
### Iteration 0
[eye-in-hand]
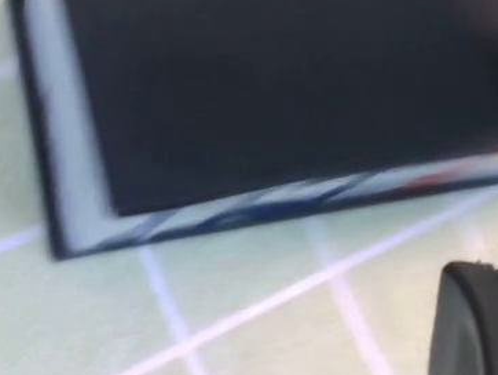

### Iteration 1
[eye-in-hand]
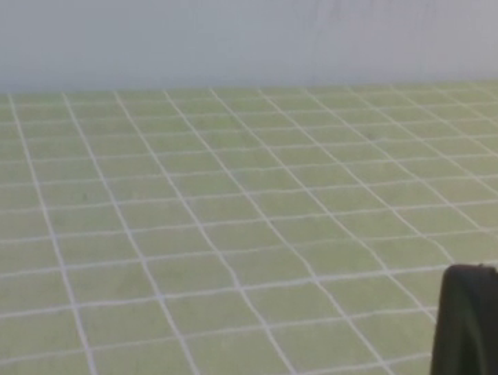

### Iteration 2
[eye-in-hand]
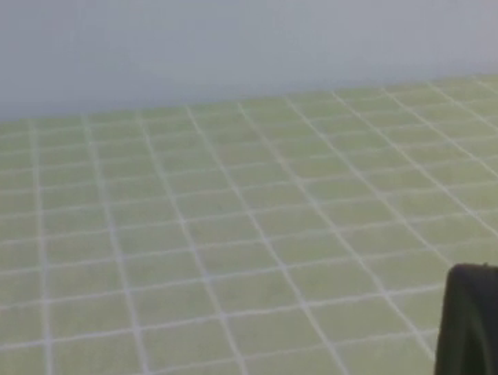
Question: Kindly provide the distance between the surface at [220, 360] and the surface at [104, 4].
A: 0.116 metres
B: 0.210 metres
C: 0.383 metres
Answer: C

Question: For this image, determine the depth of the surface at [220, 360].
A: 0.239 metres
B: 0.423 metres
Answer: B

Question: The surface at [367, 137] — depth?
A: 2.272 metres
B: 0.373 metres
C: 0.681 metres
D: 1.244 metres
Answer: C

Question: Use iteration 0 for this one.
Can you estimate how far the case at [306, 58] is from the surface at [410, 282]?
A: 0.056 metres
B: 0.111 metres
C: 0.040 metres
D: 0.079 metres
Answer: D

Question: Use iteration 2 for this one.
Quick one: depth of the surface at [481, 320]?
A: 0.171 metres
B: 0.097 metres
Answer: B

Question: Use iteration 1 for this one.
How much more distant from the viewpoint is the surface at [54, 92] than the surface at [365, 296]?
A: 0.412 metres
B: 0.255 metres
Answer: B

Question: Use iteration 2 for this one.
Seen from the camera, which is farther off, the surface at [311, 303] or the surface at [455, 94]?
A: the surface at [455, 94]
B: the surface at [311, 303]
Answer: A

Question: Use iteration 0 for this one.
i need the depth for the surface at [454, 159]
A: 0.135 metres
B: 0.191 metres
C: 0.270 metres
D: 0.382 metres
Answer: B

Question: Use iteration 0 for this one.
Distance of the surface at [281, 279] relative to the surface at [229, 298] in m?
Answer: 0.015 metres.

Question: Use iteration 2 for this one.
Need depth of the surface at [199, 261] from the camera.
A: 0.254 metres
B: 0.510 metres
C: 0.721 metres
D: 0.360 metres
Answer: B

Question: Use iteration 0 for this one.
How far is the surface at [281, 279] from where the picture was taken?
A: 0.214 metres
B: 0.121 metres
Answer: A

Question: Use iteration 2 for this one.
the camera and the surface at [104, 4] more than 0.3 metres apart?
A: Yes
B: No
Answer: A

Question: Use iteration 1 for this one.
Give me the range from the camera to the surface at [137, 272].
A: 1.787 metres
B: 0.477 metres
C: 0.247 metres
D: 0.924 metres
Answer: B

